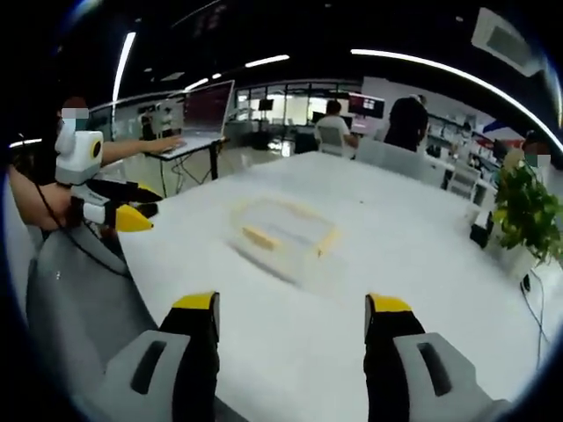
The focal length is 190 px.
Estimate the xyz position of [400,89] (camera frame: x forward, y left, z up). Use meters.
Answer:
(3.885, -3.311, 3.733)

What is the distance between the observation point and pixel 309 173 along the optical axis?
2.529 ft

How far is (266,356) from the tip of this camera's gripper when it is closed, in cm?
13.0

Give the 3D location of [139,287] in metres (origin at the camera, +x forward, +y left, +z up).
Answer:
(0.225, 0.259, -0.127)

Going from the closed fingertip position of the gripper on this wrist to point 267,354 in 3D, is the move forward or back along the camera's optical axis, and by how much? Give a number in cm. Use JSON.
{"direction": "forward", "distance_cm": 4.9}

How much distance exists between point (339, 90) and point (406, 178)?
5476mm

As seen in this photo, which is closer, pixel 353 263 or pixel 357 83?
pixel 353 263

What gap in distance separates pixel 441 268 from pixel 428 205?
1.283 ft

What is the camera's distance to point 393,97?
13.539ft

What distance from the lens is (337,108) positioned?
2.065 m

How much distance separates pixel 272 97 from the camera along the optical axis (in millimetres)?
4987

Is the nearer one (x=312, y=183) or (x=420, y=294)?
(x=420, y=294)

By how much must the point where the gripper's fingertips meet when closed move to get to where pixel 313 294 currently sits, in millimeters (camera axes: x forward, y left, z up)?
(136, -25, -66)

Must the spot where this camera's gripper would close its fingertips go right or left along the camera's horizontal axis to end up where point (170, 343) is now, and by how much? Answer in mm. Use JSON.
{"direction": "left", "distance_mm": 59}

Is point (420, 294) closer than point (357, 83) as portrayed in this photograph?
Yes

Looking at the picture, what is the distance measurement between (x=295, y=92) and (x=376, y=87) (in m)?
2.557

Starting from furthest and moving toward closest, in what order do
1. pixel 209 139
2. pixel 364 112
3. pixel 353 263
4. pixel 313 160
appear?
pixel 364 112
pixel 313 160
pixel 209 139
pixel 353 263

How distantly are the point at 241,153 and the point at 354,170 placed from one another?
410.0cm

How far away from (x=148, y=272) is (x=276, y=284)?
0.241 metres

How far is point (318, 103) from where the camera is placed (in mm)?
5070

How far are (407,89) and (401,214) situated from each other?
19.269 feet

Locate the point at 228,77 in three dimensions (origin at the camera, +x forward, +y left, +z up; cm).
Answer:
(477.1, 205.7, 457.9)

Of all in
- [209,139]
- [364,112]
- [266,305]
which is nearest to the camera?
[266,305]

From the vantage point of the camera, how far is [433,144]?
12.454ft

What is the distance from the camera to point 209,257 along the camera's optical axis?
1.035ft

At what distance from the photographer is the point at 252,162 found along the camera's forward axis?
148.15 inches

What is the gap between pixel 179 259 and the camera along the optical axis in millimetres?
299
